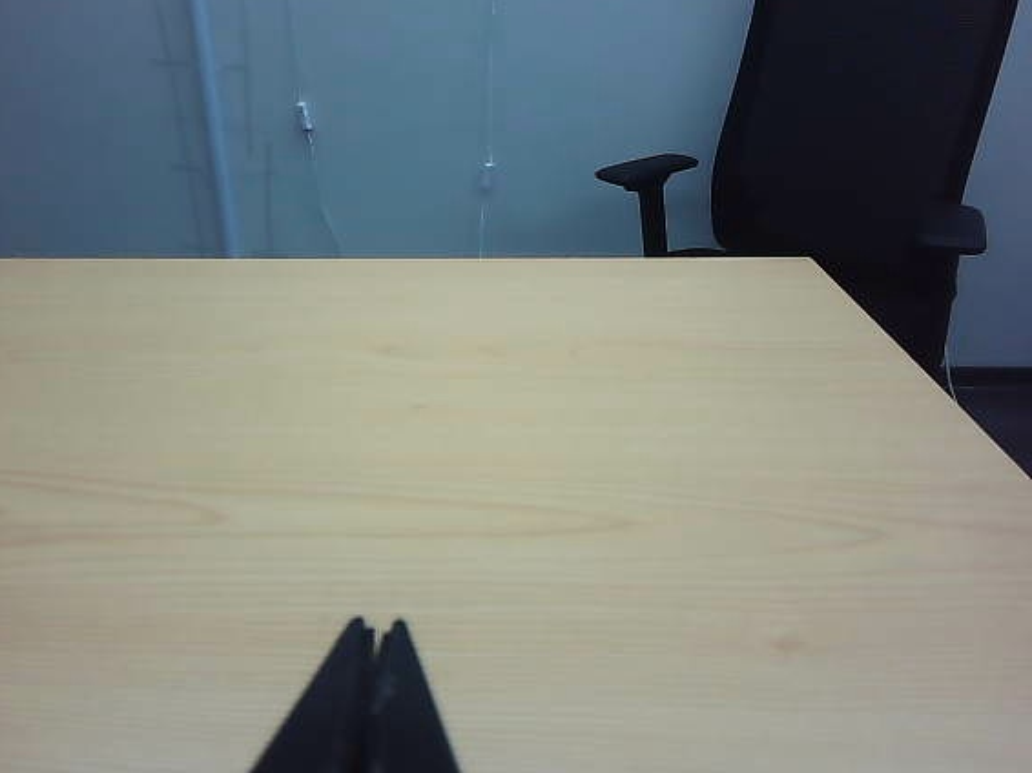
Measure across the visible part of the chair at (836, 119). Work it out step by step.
Actual size ≈ 43.4 cm
Edge pixels: (731, 105), (977, 139)
Apparent size = √((977 - 731)² + (139 - 105)²) = 248 px
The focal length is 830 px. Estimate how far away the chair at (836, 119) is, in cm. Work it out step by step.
Depth = focal length · actual size / apparent size = 830 · 43.4 / 248 = 145.2 cm
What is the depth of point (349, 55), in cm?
175.8
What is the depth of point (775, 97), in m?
1.549
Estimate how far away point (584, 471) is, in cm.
42.8
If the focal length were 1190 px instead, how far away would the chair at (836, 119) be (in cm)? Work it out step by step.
Depth = focal length · actual size / apparent size = 1190 · 43.4 / 248 = 208.2 cm
